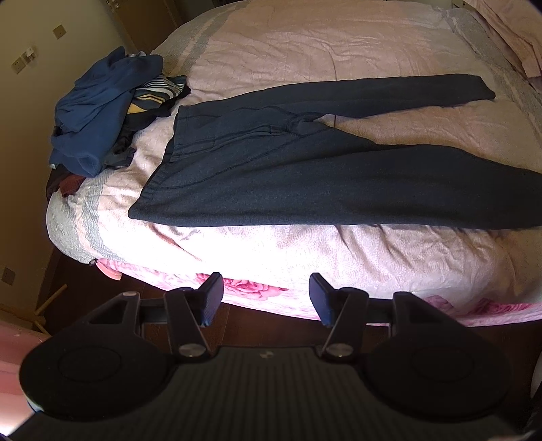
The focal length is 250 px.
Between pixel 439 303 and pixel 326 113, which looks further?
pixel 326 113

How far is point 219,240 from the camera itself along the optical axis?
39.7 cm

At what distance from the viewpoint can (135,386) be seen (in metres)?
0.043

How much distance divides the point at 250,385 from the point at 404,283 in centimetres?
32.9

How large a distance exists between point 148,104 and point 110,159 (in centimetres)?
17.0

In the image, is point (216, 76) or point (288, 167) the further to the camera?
point (216, 76)

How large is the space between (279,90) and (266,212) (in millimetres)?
317

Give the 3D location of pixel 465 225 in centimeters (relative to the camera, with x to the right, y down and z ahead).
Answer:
(28.9, 1.3, 28.8)

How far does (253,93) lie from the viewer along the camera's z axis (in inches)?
20.90

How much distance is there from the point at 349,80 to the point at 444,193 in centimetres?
35.0

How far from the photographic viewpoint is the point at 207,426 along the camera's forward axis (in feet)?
0.119

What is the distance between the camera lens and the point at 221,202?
0.400m

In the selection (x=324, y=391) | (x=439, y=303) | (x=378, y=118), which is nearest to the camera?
(x=324, y=391)

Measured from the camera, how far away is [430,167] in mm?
346

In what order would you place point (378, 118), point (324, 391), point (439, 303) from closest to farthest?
point (324, 391) → point (439, 303) → point (378, 118)

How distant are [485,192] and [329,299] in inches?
15.63

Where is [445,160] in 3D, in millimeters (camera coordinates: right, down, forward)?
(300, -94, 345)

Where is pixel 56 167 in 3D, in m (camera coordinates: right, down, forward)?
(-0.603, -0.138, 0.521)

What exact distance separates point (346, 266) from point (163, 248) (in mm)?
319

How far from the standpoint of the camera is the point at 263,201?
1.252 ft

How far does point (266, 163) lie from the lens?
16.49 inches

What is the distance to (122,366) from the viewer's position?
0.048 meters

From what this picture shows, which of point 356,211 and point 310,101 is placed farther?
point 310,101
